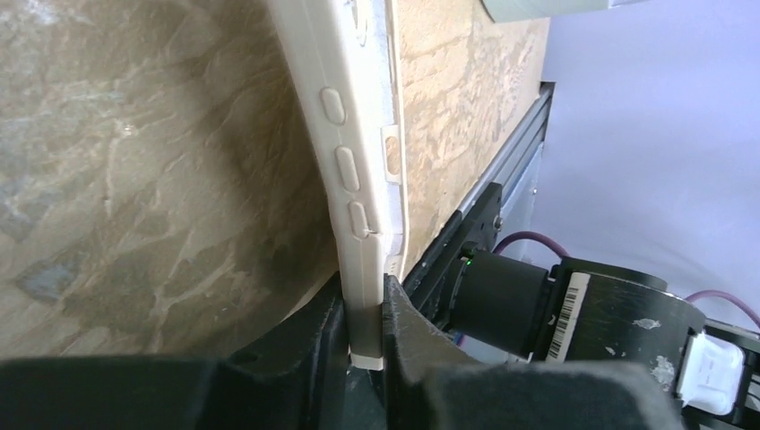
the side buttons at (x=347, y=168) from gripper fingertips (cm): 8.4
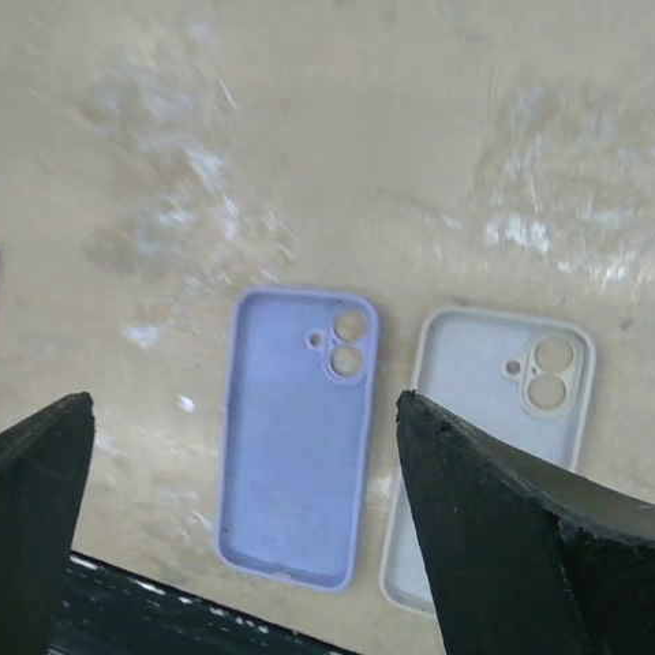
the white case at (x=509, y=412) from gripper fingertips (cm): 18.0
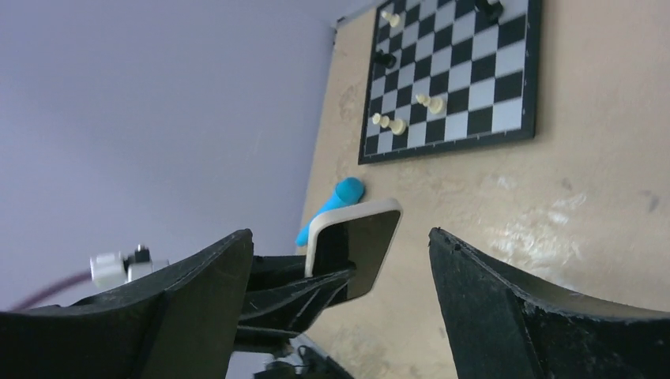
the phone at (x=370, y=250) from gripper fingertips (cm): 14.5
